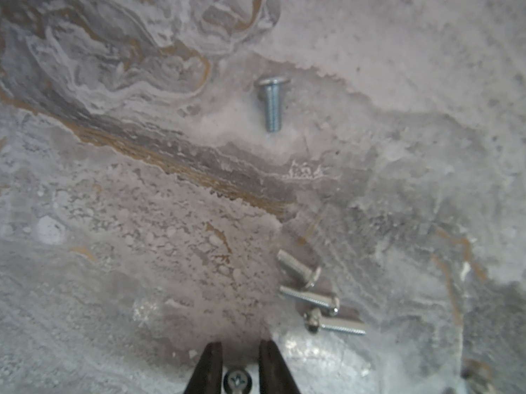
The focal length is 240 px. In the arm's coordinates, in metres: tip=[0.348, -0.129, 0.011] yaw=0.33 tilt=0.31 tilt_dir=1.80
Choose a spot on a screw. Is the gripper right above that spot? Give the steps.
Screw: pixel (269, 84)
Spot straight below the gripper: (241, 349)
Error right in the picture ≈ 0.009 m
Error up in the picture ≈ 0.090 m
Picture right, in the arm's axes = (cos(yaw), sin(yaw)) = (cos(0.33), sin(0.33)) = (0.946, 0.324)
Picture up, in the arm's axes = (-sin(yaw), cos(yaw)) = (-0.324, 0.946)
Move = error right · picture right + error up · picture up = 0.009 · (0.946, 0.324) + 0.090 · (-0.324, 0.946) = (-0.021, 0.088) m
Goal = tip + move = (0.348, -0.129) + (-0.021, 0.088) = (0.327, -0.041) m
Length of the move = √((-0.021)² + 0.088²) = 0.090 m
Lined up (within 0.02 m)? 0.090 ≥ 0.02, so no
